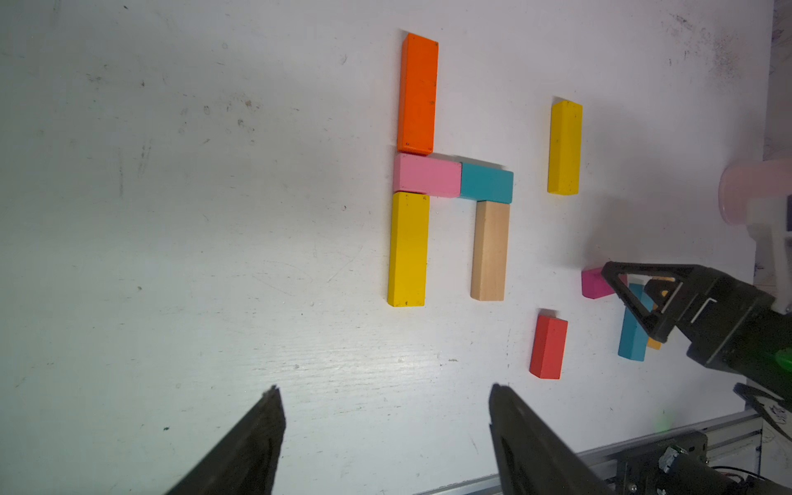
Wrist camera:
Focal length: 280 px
how much further forward from the gripper tips to the teal block at (488, 184)
(Unit: inches) Return JSON.

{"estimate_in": 7.4}

How far ahead of the fingertips, in the direction they point, is the pink block at (427, 176), in inches? Return JSON.

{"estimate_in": 6.7}

Does the ray from the fingers go within 0.9 inches of the pink block at (427, 176)? Return JSON.

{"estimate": false}

How far must I translate sideways so my jaws align with the orange block at (419, 48), in inches? Return JSON. Count left as positive.

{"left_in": -0.9}

